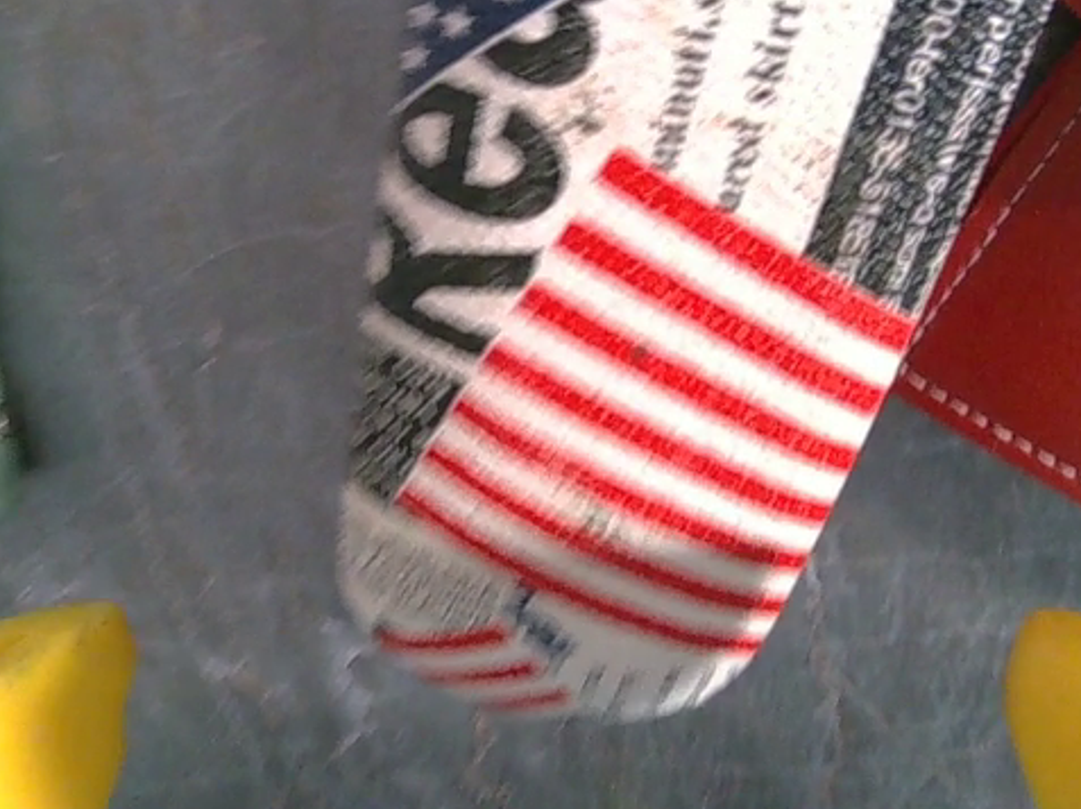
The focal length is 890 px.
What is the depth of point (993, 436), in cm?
11.2
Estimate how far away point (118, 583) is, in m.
0.177
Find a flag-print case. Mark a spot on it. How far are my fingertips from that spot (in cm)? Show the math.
Where the fingertips would meet: pixel (574, 652), depth ≈ 9.3 cm
Flag-print case: pixel (653, 236), depth ≈ 8.8 cm
Ahead = object depth - fingertip depth = 8.8 - 9.3 = -0.5 cm
Right of the fingertips ≈ 0.8 cm
Down from the fingertips ≈ -4.3 cm
Straight-line distance = √(ahead² + right² + down²) = √((-0.5)² + 0.8² + (-4.3)²) = 4.4 cm
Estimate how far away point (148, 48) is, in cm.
13.3
